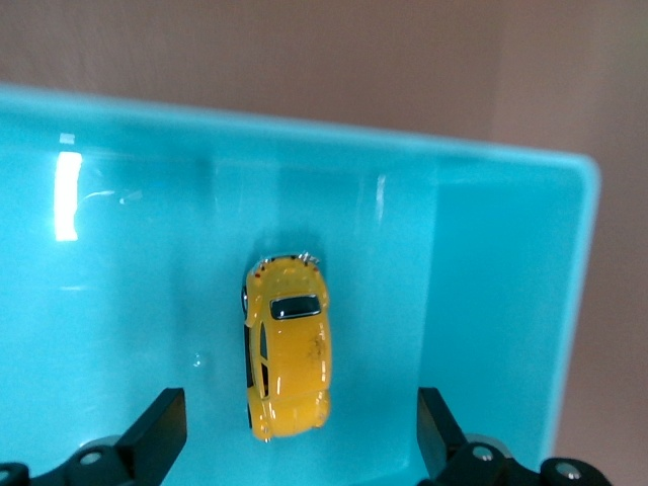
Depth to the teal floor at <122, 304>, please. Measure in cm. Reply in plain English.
The distance from the camera to the teal floor at <122, 304> is 19.9 centimetres.
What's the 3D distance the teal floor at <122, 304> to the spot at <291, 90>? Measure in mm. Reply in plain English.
The segment joining the teal floor at <122, 304> and the spot at <291, 90> has a length of 143 millimetres.
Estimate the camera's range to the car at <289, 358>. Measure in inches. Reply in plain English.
Measured from the camera, the car at <289, 358> is 7.6 inches away.
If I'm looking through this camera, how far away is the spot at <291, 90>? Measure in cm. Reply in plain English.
The estimated depth of the spot at <291, 90> from the camera is 21.2 centimetres.
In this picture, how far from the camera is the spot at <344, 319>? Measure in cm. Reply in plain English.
The distance from the camera to the spot at <344, 319> is 24.8 centimetres.
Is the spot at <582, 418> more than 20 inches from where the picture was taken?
No
